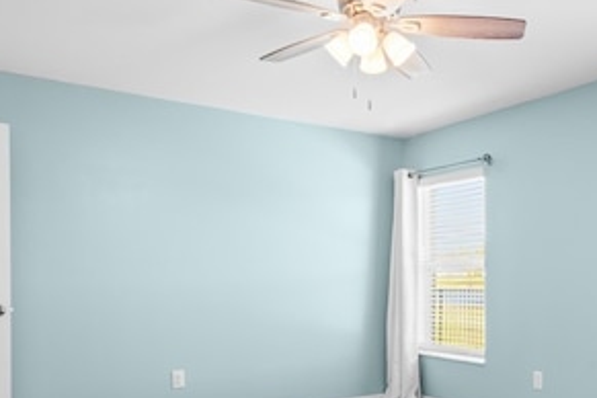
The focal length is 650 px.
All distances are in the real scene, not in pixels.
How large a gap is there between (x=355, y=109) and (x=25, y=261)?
2.52 metres

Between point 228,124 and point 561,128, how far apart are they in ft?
8.28

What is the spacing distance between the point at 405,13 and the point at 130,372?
311 cm

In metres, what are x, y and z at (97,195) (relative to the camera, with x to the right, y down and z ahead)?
(-1.33, 0.01, 4.85)

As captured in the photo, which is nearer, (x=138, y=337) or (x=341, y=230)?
(x=138, y=337)

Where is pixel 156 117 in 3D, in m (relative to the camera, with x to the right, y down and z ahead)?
(-0.97, -0.55, 5.10)

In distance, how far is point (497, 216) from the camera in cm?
488

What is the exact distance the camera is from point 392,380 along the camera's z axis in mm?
5490

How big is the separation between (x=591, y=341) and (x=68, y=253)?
11.7 feet

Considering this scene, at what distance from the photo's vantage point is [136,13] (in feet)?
11.7

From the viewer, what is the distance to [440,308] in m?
5.54

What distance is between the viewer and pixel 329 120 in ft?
18.2

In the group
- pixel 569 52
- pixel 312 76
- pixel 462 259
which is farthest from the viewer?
pixel 462 259

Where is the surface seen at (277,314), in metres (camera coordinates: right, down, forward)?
(-0.15, 0.96, 5.36)

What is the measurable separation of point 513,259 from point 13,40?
3417mm

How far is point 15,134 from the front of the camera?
4670 mm

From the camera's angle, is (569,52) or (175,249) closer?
(569,52)

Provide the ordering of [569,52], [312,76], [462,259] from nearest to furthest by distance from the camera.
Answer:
[569,52]
[312,76]
[462,259]

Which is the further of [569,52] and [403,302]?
[403,302]

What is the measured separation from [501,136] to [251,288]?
2.30m

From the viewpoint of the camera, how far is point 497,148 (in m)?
4.95

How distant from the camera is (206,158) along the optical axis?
5237mm

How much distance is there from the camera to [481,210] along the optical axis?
17.0 feet
